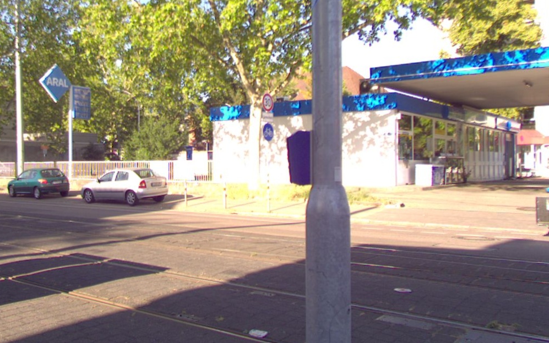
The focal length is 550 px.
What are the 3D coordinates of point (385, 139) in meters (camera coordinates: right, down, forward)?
(4.52, -1.31, 24.08)

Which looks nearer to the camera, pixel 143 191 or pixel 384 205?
pixel 384 205

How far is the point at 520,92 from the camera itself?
2896 cm

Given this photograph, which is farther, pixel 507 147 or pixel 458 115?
pixel 507 147

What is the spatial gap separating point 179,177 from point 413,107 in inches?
425

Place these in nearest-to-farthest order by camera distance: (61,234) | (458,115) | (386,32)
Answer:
(61,234) < (386,32) < (458,115)

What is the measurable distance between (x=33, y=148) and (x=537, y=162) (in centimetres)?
4580

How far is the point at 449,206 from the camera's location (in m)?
18.7

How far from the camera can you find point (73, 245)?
29.3 feet

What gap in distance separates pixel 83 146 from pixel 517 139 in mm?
38852

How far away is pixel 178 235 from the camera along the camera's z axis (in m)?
10.3

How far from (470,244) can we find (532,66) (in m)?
13.1

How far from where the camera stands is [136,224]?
12.3 meters

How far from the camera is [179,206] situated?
20284 mm

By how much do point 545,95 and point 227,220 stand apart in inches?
868

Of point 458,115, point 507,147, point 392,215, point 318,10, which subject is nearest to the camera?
point 318,10

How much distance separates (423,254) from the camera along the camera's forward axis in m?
8.71

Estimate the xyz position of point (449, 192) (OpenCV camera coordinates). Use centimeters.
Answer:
(675, 78, 2323)

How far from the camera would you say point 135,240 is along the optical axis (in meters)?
9.74

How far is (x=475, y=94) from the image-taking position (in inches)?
1159

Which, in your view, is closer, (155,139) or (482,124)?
(155,139)

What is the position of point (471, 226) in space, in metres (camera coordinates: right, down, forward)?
(4.76, 1.29, 14.67)

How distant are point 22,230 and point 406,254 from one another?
295 inches
